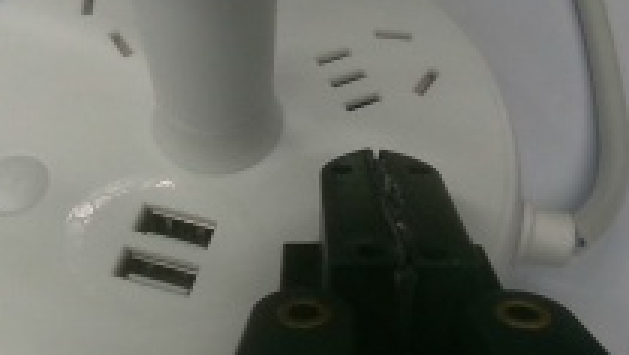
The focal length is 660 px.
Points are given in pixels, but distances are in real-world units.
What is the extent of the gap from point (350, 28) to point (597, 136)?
0.233ft

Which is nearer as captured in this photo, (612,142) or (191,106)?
(191,106)

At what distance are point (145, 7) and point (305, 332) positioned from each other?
0.051 m

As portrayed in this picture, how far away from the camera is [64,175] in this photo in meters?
0.117

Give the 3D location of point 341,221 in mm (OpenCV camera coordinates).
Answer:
(3, 6, 85)

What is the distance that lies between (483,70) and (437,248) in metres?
0.069

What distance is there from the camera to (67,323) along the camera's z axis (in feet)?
0.339

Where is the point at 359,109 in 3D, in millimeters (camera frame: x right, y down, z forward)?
(9, -13, 130)

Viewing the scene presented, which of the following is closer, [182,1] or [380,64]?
[182,1]

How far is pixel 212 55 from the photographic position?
0.318 feet

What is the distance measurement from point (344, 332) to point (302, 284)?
1.8 cm

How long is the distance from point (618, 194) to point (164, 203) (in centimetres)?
10.0

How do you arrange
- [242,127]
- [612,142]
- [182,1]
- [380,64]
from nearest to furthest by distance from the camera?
[182,1] → [242,127] → [380,64] → [612,142]

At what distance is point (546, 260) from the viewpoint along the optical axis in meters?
0.130

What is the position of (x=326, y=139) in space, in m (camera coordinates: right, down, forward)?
(0.002, -0.007, 0.125)

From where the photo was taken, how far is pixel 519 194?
126 mm

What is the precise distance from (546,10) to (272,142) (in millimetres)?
108

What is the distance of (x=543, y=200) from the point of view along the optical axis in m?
0.156

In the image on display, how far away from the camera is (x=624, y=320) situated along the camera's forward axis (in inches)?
5.63

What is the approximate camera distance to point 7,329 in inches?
4.01

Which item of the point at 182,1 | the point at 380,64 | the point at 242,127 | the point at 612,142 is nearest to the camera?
the point at 182,1

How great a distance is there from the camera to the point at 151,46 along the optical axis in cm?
10.0
